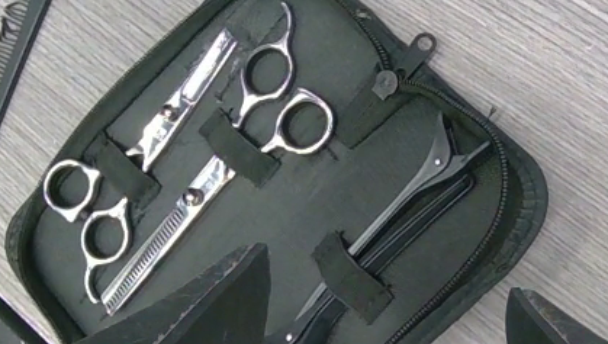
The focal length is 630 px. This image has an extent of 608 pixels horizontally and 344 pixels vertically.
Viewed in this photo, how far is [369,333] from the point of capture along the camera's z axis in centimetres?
24.6

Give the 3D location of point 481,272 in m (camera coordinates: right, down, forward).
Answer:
(0.067, 0.038, 0.227)

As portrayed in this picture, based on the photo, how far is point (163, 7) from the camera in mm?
333

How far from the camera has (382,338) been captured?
0.790ft

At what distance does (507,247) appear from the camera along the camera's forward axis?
0.23 metres

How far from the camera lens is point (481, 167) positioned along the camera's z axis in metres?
0.24

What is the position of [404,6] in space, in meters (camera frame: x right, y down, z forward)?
(0.046, -0.075, 0.289)

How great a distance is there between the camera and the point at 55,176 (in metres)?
0.33

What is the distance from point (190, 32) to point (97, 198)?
0.303ft

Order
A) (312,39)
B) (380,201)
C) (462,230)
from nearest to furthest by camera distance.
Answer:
1. (462,230)
2. (380,201)
3. (312,39)

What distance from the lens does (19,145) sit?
0.35m

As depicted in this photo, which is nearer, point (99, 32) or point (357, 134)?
point (357, 134)

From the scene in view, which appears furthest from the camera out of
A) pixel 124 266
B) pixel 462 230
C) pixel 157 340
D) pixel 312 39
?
pixel 124 266

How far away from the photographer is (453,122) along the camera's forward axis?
255 millimetres

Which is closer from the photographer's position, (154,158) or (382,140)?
(382,140)

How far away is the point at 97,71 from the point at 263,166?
0.360ft

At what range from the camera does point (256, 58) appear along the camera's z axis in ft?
0.99

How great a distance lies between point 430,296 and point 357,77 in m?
0.11

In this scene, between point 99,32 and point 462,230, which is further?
point 99,32

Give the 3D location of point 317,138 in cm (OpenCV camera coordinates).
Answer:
(0.7, -1.5, 28.8)

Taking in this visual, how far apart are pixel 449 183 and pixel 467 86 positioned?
5.4 centimetres

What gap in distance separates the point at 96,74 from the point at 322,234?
0.15m

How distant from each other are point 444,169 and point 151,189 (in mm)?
146
